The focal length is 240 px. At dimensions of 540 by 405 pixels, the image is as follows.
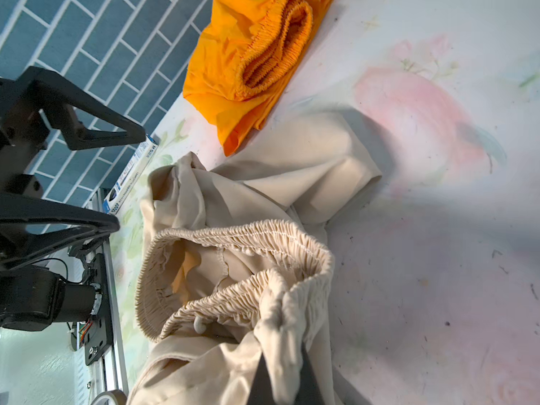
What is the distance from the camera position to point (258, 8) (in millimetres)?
375

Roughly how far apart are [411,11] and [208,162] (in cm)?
34.4

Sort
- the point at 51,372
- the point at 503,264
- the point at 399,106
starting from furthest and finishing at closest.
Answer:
1. the point at 51,372
2. the point at 399,106
3. the point at 503,264

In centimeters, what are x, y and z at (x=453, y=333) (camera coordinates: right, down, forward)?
(14.2, 9.5, 17.9)

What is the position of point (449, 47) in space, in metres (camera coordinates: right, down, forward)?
(0.189, -0.153, 0.253)

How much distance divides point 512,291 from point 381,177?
0.132 m

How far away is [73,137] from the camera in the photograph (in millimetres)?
218

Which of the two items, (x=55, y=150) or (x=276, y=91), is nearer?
(x=276, y=91)

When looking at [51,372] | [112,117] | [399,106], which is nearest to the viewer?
[112,117]

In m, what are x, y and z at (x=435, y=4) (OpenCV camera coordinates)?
(0.190, -0.213, 0.279)

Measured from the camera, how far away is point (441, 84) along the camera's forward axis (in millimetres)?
245

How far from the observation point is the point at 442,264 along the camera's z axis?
197 millimetres

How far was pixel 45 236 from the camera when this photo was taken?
0.164 meters

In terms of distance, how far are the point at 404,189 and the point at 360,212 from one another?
0.151 ft

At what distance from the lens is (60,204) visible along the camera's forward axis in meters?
0.142

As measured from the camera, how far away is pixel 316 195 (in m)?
0.237

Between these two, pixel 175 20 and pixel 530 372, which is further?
pixel 175 20

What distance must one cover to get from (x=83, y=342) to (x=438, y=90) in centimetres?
65.9

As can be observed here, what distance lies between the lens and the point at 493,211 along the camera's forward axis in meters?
0.189

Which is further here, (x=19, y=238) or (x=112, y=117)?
(x=112, y=117)

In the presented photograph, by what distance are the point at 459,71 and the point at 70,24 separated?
0.626m

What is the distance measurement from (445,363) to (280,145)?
241 mm

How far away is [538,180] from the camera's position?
18.0 cm
